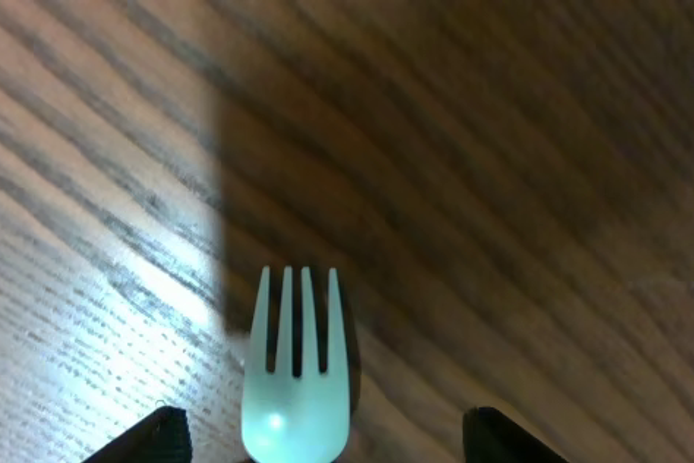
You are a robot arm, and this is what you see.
Along the gripper's forward direction, how far do the fingertips have left to the fork (centimeters)? about 1.5 cm
